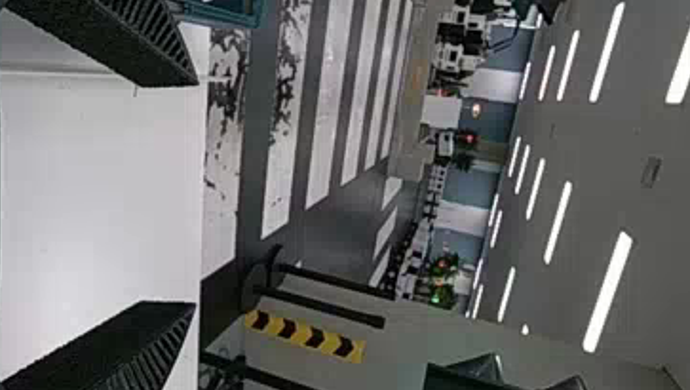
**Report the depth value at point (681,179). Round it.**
roughly 3.0 m

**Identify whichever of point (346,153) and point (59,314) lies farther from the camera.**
point (346,153)

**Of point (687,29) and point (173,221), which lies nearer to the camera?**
point (173,221)

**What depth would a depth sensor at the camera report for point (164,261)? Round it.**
roughly 0.6 m

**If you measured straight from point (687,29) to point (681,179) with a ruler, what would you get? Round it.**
roughly 1.4 m

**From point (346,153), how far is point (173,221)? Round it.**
roughly 3.6 m

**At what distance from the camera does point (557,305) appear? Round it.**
roughly 5.2 m

